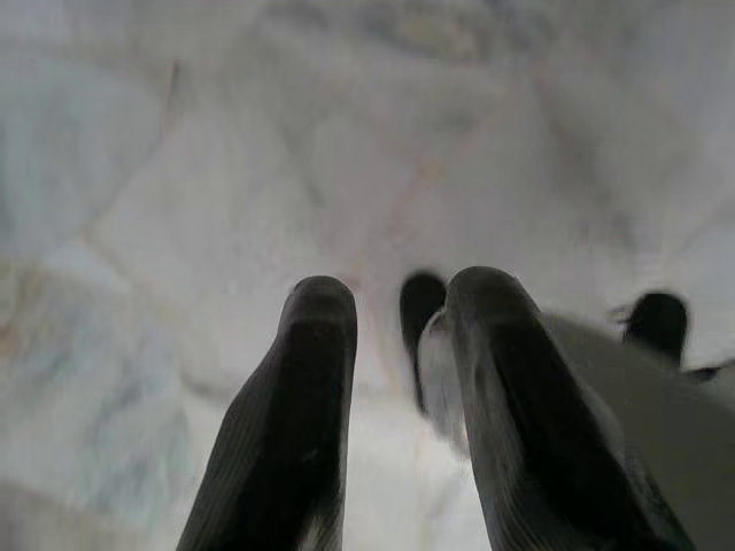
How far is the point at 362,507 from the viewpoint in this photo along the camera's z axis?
0.65m

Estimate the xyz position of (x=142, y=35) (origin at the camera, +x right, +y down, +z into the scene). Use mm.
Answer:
(-317, -334, 647)

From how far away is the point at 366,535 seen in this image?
0.65m

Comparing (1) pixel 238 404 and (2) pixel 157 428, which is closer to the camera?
(1) pixel 238 404

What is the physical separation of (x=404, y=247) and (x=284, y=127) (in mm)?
229

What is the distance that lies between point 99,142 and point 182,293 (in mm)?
244

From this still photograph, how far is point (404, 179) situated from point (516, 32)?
0.24 meters

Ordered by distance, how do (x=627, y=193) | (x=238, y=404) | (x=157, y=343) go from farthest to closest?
(x=157, y=343) → (x=627, y=193) → (x=238, y=404)

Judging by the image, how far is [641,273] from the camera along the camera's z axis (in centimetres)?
60.6

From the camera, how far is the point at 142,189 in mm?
654

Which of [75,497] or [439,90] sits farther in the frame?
[75,497]

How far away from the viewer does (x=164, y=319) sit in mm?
659

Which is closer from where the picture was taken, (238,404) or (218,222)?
(238,404)

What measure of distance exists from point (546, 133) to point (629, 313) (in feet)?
0.85

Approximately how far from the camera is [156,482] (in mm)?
671

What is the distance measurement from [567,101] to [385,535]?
24.91 inches

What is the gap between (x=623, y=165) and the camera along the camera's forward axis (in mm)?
601

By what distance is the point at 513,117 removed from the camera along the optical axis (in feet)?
1.99

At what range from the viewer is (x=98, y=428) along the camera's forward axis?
67.5 centimetres

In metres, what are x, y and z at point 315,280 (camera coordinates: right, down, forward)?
(-0.012, 0.001, 0.104)

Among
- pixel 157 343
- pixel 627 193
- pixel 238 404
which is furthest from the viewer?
pixel 157 343

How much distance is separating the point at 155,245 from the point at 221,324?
0.476 feet

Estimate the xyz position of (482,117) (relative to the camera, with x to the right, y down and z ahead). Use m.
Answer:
(0.146, -0.205, 0.610)
